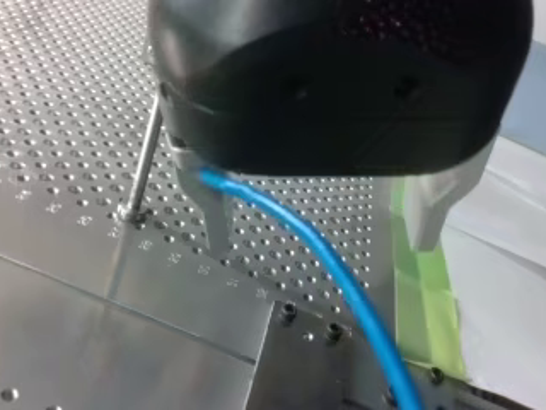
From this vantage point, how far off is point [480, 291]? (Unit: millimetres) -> 436 mm
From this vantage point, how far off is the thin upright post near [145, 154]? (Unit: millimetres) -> 323 mm
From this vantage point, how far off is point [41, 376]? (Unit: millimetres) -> 232 mm
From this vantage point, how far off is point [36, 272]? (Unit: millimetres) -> 279 mm
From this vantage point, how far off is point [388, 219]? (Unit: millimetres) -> 477 mm
